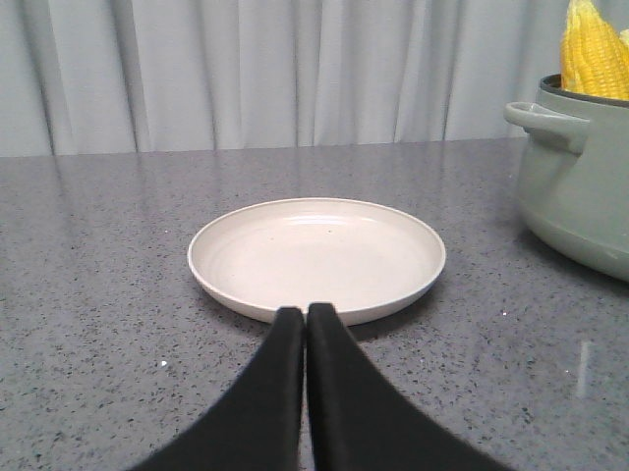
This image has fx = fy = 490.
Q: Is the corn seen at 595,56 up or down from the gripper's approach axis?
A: Up.
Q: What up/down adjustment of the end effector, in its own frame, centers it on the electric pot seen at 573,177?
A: 3.4 cm down.
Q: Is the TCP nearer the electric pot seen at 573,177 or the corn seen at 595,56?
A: The electric pot.
